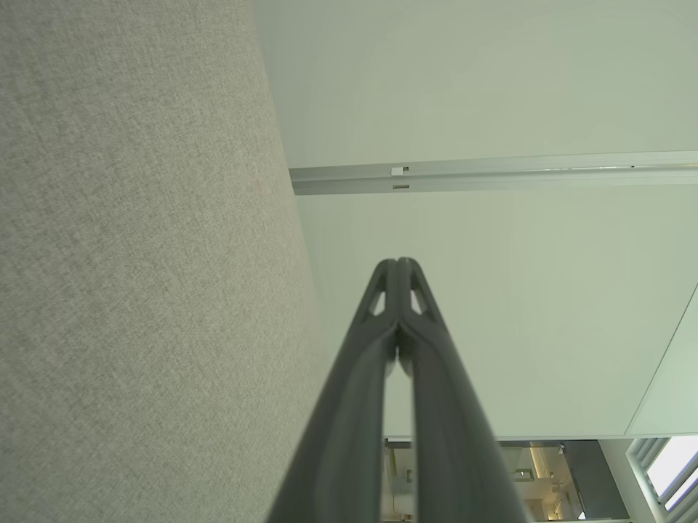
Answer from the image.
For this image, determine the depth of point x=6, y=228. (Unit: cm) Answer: 13.6 cm
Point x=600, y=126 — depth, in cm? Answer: 60.6 cm
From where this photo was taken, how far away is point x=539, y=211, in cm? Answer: 72.8 cm
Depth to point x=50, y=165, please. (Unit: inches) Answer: 5.9 in
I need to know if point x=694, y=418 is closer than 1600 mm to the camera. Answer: yes
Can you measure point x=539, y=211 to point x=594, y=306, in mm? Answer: 329 mm
